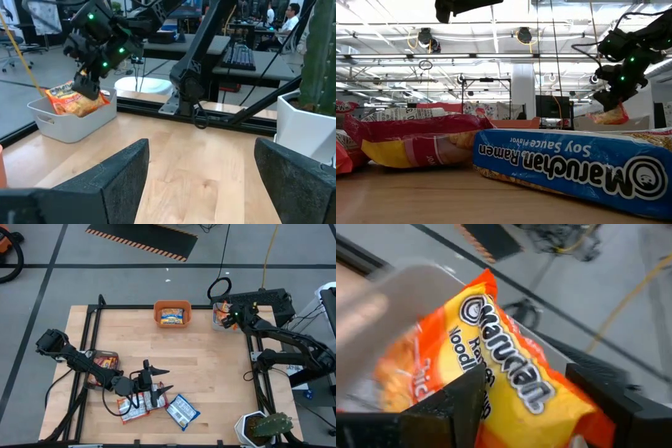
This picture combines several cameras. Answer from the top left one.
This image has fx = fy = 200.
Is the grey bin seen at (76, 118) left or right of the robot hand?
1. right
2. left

2.

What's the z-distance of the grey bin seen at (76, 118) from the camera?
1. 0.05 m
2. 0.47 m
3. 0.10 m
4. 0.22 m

2.

